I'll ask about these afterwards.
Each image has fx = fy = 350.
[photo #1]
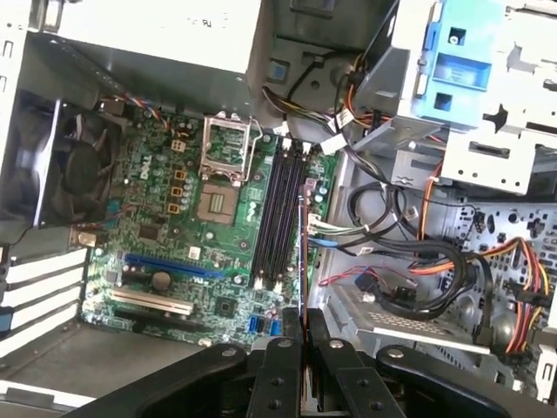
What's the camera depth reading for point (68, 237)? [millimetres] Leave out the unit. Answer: 331
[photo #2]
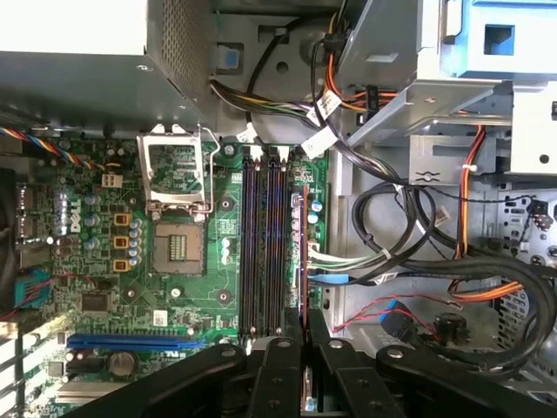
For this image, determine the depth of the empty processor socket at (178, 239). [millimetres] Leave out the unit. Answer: 277
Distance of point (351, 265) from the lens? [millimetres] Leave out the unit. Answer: 228
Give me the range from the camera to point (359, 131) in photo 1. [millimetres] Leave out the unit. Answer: 377
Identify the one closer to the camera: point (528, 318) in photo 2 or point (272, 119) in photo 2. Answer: point (528, 318) in photo 2
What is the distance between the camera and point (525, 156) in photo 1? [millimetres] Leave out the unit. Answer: 231
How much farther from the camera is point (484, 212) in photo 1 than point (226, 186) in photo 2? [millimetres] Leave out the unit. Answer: 67
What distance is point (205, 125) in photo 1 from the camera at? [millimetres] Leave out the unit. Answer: 350
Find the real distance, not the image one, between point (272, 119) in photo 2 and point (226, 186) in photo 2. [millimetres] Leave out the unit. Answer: 67
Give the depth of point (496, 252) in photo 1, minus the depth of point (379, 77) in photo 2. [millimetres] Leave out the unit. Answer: 55
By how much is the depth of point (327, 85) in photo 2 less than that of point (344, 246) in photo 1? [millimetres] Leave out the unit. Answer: 103
